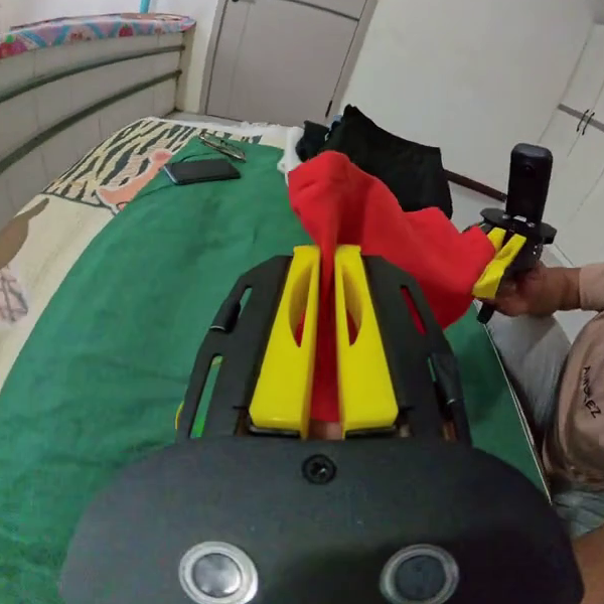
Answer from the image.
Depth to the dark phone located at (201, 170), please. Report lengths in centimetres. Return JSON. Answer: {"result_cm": 55.9}
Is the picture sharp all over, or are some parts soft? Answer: The picture is somewhat soft and grainy, especially toward the background and edges.
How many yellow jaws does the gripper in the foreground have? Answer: The gripper in the foreground has two yellow jaws.
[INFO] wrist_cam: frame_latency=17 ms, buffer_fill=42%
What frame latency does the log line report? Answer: 17 ms
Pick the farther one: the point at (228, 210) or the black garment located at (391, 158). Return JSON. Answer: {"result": "black garment located at (391, 158)"}
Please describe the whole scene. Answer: A black gripper with yellow jaws holds a piece of red fabric above a bed with a green cover, while a person on the right holds another part of the fabric with a second gripper. A dark phone, a pair of glasses and some dark clothing lie further back on the bed. Behind them are a closed door and pale walls.
